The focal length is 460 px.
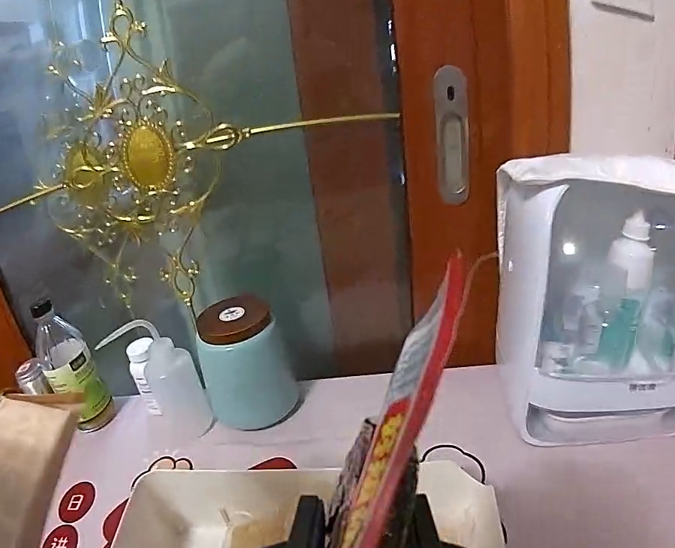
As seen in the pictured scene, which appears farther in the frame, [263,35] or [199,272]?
[199,272]

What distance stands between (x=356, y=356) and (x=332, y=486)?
0.982ft

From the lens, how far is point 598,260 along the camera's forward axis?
376 mm

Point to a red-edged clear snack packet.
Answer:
(396, 471)

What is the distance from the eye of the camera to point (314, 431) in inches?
20.24

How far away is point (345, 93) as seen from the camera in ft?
1.622

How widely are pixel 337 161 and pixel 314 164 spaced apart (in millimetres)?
26

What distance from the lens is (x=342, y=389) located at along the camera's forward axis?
0.576 m

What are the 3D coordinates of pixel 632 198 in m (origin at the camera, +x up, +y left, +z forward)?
(0.085, -0.263, 0.356)

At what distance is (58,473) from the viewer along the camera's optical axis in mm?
146

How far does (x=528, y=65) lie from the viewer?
1.418 feet

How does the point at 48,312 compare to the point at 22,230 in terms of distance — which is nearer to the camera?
the point at 48,312

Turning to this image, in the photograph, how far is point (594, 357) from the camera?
397mm

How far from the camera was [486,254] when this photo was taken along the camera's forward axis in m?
0.546

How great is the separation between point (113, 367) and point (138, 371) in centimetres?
12.7

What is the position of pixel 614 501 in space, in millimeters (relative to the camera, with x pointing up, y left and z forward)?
(-213, -282, 358)

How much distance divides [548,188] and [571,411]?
0.707 feet
